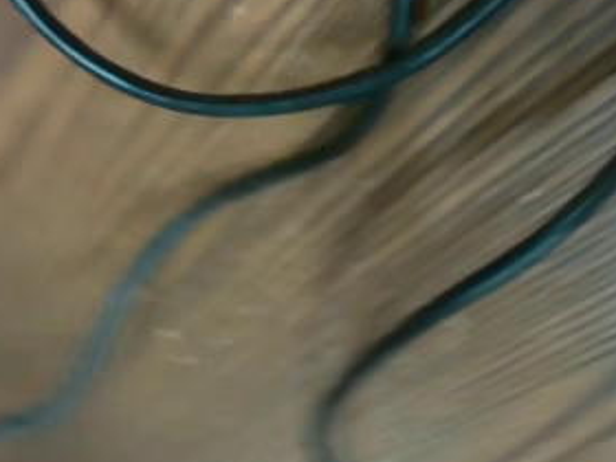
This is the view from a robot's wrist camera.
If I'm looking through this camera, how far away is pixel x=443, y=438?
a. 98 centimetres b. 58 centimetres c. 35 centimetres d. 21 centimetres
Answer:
d
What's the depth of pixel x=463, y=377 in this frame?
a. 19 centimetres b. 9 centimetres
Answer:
a
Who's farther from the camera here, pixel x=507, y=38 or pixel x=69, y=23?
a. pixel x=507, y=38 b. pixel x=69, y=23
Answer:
b
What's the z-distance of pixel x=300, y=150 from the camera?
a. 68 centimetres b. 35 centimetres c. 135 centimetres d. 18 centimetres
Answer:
d
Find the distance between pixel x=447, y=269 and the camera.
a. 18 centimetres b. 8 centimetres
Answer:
a
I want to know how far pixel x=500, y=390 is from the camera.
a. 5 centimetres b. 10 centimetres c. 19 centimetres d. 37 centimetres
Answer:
c
